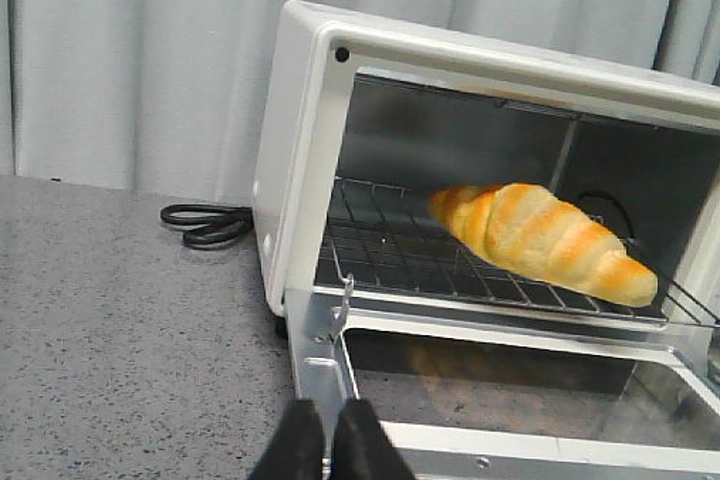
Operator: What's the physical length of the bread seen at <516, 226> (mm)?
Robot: 149mm
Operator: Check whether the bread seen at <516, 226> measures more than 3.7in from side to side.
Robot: no
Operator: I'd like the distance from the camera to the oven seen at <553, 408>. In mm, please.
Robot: 444mm
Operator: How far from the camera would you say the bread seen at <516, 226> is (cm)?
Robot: 43.4cm
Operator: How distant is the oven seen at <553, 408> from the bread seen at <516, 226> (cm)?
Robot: 11.8cm
